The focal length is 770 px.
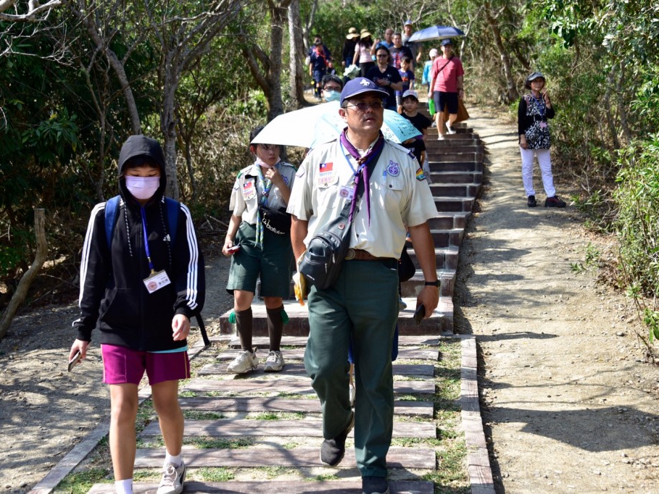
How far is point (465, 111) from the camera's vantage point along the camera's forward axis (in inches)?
554

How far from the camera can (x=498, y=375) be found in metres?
5.90

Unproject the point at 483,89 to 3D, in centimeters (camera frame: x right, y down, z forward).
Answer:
(414, -425, 2058)

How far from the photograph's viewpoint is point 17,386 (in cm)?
643

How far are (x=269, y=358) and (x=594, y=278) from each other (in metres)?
3.83

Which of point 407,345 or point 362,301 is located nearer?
point 362,301

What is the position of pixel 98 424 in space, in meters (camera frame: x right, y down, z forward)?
(-1.64, 1.26, 5.48)

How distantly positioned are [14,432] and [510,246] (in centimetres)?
599

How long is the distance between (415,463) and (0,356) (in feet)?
16.8

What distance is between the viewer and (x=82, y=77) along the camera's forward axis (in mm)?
9328

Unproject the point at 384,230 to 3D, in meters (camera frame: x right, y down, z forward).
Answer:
(0.27, -0.08, 3.76)

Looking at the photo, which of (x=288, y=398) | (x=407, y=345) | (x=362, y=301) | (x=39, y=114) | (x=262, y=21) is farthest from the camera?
(x=262, y=21)

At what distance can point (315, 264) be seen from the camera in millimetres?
3692

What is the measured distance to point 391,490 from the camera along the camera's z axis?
388cm

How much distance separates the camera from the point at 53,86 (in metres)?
9.15

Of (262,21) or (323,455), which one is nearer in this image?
(323,455)

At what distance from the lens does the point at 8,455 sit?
509 cm

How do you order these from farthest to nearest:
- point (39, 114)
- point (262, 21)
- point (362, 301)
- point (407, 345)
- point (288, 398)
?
point (262, 21)
point (39, 114)
point (407, 345)
point (288, 398)
point (362, 301)

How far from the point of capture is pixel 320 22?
1064 inches

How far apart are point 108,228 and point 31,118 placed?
5.94 metres

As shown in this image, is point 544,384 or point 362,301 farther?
point 544,384

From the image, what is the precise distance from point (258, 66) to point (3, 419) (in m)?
10.2

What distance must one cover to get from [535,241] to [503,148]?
5.66m
